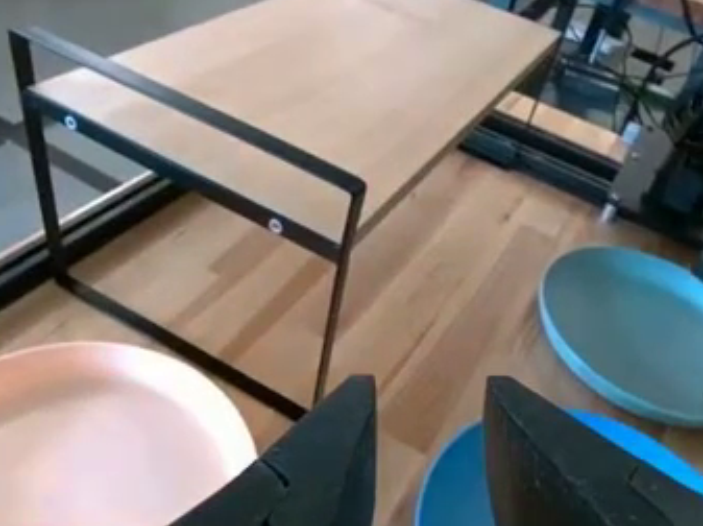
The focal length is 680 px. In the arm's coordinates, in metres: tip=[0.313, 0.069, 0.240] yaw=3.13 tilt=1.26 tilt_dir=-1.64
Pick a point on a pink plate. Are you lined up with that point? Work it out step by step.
Pink plate: at (78, 439)
Where the gripper would land if it went straight down: below the image
Error right in the image ≈ -0.133 m
Error up in the image ≈ 0.166 m
Image right, in the arm's axes = (cos(yaw), sin(yaw)) = (cos(3.13), sin(3.13)) = (-1.000, 0.012)
Image up, in the arm's axes = (-sin(yaw), cos(yaw)) = (-0.012, -1.000)
Move = error right × image right + error up × image up = -0.133 × (-1.000, 0.012) + 0.166 × (-0.012, -1.000) = (0.131, -0.168) m
New position = tip + move = (0.313, 0.069) + (0.131, -0.168) = (0.444, -0.099) m
Distance to move = √(0.131² + (-0.168)²) = 0.213 m
Lined up (within 0.02 m)? 0.213 ≥ 0.02, so no
